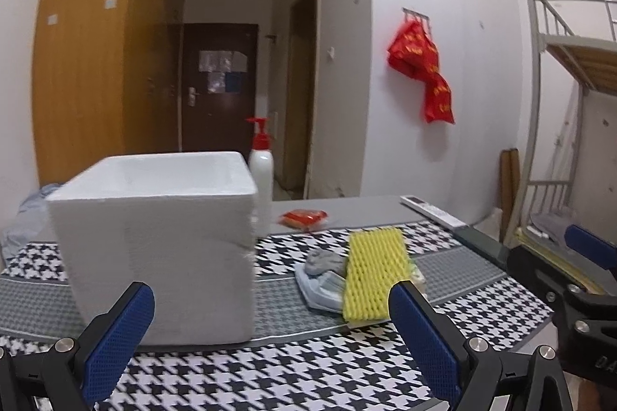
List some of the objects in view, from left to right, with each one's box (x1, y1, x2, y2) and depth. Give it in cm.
- white foam box: [47, 152, 256, 345], 20.7 cm
- brown door: [182, 24, 258, 159], 354.4 cm
- white pump bottle: [248, 118, 274, 238], 44.9 cm
- red snack packet: [280, 209, 328, 232], 51.4 cm
- gray cloth: [304, 249, 348, 277], 35.7 cm
- yellow foam net: [343, 228, 412, 322], 30.6 cm
- white remote control: [400, 196, 467, 230], 57.0 cm
- red plastic bag: [424, 73, 455, 125], 135.4 cm

